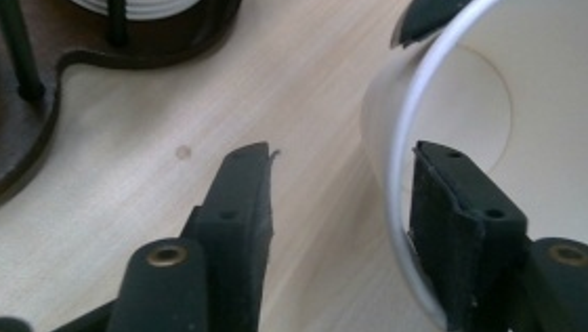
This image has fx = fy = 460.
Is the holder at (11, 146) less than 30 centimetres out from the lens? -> yes
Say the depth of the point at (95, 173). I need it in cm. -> Somewhere near 17.0 centimetres.
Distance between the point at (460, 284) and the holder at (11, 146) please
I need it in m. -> The distance is about 0.148 metres.
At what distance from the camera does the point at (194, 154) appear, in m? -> Close to 0.185 metres.
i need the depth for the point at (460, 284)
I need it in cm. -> 7.4 centimetres, roughly.
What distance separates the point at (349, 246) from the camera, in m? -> It's roughly 0.195 metres from the lens.
